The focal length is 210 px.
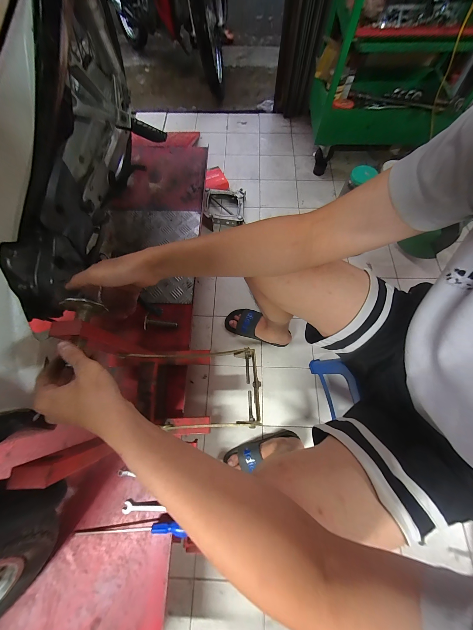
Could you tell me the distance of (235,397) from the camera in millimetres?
753

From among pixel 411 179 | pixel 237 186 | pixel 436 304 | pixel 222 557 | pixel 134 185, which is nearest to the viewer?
pixel 222 557

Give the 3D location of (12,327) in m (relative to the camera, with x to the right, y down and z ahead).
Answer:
(-0.355, 0.019, 0.329)

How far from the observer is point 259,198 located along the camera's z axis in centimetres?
106.1

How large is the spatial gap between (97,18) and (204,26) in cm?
102.7

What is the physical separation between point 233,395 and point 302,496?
0.507m

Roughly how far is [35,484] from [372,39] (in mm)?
1397

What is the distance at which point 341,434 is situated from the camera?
1.214 feet

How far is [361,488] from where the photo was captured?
273mm

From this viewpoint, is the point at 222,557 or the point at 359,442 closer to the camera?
the point at 222,557

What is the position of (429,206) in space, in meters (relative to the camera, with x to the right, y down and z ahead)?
(0.182, -0.103, 0.196)

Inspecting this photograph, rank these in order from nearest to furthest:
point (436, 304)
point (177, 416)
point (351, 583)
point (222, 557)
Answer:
1. point (351, 583)
2. point (222, 557)
3. point (436, 304)
4. point (177, 416)

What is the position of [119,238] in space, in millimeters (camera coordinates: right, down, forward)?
(-435, -285, 777)

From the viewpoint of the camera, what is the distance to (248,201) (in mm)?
1071

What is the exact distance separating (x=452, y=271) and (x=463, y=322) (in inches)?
1.99

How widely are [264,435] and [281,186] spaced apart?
45.29 inches

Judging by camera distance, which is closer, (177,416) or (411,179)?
(411,179)

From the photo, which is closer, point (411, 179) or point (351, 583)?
point (351, 583)

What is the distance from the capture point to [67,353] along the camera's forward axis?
253 mm

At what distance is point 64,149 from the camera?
15.52 inches

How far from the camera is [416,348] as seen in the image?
258 millimetres

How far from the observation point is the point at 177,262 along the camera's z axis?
29.9 cm

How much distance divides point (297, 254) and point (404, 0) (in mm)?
1241
